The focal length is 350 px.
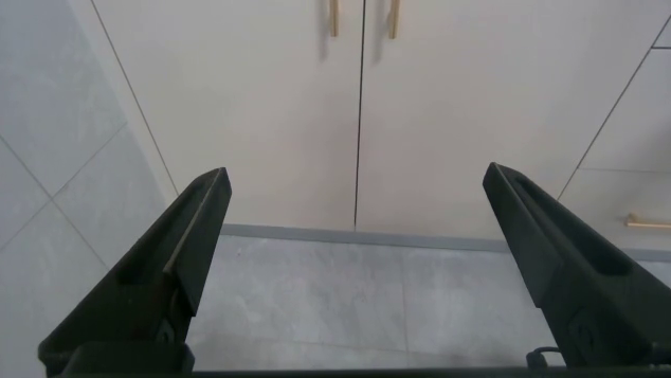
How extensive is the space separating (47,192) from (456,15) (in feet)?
2.08

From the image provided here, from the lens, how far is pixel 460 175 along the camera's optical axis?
697 mm

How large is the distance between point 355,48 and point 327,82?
73 mm

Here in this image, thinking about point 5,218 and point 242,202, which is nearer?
point 5,218

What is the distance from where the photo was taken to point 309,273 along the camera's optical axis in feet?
2.97

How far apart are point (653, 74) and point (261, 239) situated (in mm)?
898

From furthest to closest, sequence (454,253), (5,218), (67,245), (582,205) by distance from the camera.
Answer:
(454,253) → (582,205) → (67,245) → (5,218)

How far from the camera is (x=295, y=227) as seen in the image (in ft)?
2.76

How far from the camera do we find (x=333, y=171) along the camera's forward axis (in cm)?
71.1

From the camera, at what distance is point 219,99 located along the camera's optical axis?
605 mm

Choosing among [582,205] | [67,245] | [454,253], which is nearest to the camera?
[67,245]

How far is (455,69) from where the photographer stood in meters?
0.55

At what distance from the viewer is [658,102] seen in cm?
56.2

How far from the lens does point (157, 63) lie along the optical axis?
0.56 meters

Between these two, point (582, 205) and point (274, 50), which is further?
point (582, 205)

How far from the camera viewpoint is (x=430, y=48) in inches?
20.61

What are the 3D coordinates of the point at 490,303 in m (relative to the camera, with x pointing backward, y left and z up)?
(-0.834, -0.380, -0.280)

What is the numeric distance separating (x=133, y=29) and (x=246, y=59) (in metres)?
0.17

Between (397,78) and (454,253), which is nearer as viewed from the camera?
(397,78)

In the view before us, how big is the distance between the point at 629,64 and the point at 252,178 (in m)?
0.68

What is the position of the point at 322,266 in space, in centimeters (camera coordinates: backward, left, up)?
(-92.2, 3.5, -20.7)

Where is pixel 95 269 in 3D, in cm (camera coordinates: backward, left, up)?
(-58.2, 41.3, -13.9)

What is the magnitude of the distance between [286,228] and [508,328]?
1.955 feet
